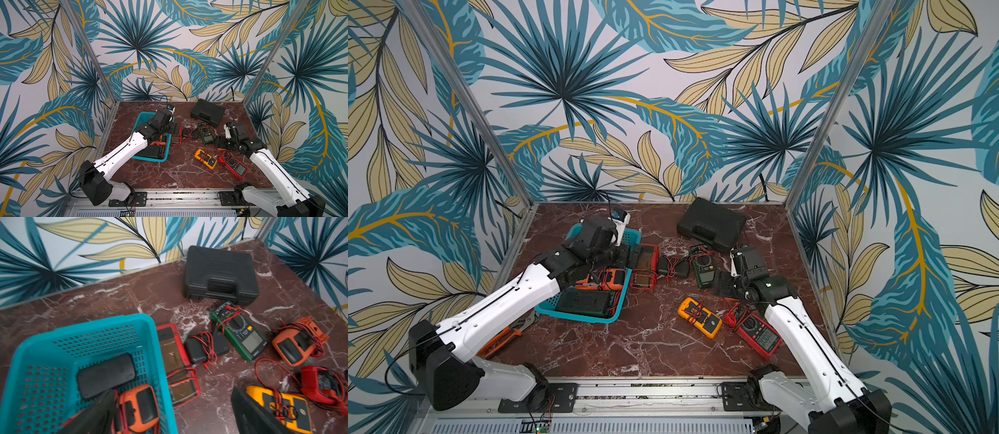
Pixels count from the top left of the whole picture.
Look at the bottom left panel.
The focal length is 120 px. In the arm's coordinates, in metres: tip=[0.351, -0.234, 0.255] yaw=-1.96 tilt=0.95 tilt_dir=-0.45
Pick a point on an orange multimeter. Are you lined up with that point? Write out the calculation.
Orange multimeter: pixel (139, 406)
Going straight down, the gripper lands at: (167, 392)
Error right in the image ~ -0.055 m
Error up in the image ~ -0.024 m
Image right, in the arm's axes = (cos(yaw), sin(yaw)) = (cos(-1.96), sin(-1.96)) = (-0.379, -0.925)
Image up, in the arm's axes = (-sin(yaw), cos(yaw)) = (0.925, -0.379)
Move = error right * image right + error up * image up = -0.055 * (-0.379, -0.925) + (-0.024) * (0.925, -0.379) = (-0.001, 0.060) m
Goal = tip + move = (0.351, -0.234) + (-0.001, 0.060) = (0.350, -0.174) m
Length of the move = sqrt((-0.001)**2 + 0.060**2) = 0.060 m
Lined up (within 0.02 m)? 0.060 >= 0.02, so no
